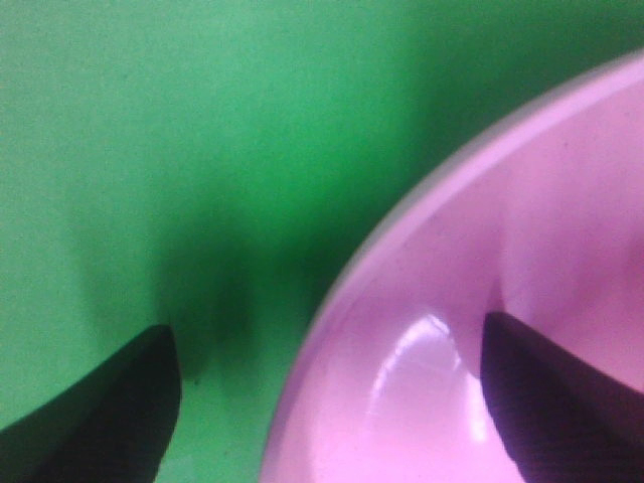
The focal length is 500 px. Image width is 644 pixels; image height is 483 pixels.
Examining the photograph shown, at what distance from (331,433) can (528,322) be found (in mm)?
52

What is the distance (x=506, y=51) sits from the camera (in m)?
0.098

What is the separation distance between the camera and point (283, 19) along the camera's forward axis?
0.308 ft

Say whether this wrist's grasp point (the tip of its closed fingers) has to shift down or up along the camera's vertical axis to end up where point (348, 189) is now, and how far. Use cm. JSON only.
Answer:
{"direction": "up", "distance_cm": 3.8}

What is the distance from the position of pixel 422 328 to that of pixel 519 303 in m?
0.022

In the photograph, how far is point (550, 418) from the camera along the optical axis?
0.088m

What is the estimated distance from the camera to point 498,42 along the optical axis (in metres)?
0.097

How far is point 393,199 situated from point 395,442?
59mm

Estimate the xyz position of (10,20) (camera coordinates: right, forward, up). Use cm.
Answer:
(-5.6, 9.2, 3.7)

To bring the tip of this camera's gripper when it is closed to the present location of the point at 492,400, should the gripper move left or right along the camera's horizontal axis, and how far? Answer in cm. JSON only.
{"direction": "right", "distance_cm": 3.7}

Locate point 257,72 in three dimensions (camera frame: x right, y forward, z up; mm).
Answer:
(-12, 96, 29)

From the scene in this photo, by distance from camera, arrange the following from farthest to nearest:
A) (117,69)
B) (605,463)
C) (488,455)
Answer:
(488,455)
(117,69)
(605,463)

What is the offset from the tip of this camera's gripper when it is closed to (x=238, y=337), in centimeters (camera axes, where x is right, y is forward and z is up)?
(-1.9, -0.8, 0.6)

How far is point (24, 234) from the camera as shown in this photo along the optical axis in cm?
10.3

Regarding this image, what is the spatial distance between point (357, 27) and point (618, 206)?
0.065 meters

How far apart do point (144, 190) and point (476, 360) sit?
82mm

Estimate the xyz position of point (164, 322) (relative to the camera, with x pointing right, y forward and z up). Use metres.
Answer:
(-0.034, 0.111, -0.022)

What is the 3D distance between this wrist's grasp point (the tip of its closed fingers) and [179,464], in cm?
4.3

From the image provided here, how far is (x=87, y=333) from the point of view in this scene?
11.0cm

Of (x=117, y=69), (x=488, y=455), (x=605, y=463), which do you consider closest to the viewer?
(x=605, y=463)

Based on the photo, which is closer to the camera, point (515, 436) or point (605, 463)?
point (605, 463)

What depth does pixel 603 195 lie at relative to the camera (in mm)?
104

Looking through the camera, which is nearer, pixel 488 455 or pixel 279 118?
pixel 279 118

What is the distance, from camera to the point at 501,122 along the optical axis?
3.96 inches

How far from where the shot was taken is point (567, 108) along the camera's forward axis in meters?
0.095

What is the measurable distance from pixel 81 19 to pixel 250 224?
0.049 metres
